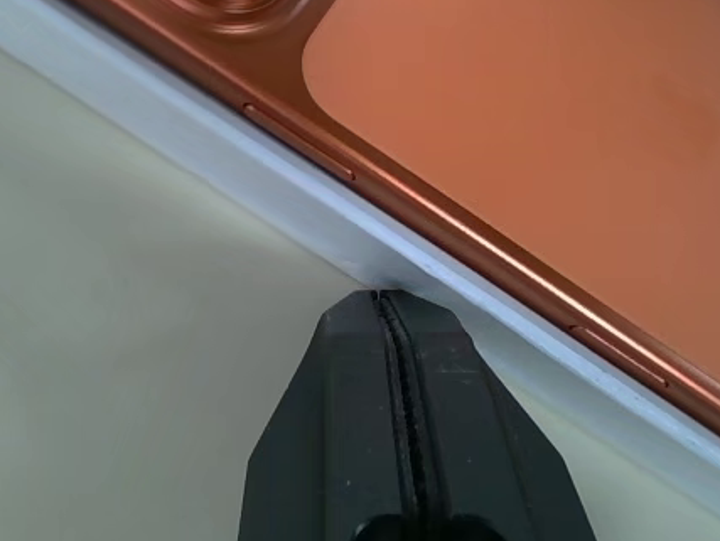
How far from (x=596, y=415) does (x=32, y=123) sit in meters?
0.092

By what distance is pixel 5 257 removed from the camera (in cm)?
8.7

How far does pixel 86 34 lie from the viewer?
3.06 inches

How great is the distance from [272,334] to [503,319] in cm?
3.3

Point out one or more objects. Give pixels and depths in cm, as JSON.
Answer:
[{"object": "white box", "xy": [285, 191], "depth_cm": 8.6}]

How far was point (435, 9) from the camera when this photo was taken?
0.302ft

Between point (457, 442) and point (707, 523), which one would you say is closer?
point (457, 442)

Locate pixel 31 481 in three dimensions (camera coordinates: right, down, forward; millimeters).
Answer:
(-42, 27, 83)

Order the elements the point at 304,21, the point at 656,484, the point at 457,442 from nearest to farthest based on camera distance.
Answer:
1. the point at 457,442
2. the point at 304,21
3. the point at 656,484

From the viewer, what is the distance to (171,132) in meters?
0.087

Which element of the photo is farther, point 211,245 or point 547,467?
point 211,245

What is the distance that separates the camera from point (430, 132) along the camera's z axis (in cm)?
8.6

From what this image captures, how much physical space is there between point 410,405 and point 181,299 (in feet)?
0.132

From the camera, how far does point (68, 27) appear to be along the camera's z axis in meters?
0.078

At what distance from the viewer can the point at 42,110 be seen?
91mm

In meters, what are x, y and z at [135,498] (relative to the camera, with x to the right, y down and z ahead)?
(-0.030, 0.030, 0.087)

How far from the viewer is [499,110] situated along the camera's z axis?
3.62 inches

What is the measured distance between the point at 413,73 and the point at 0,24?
0.055 meters
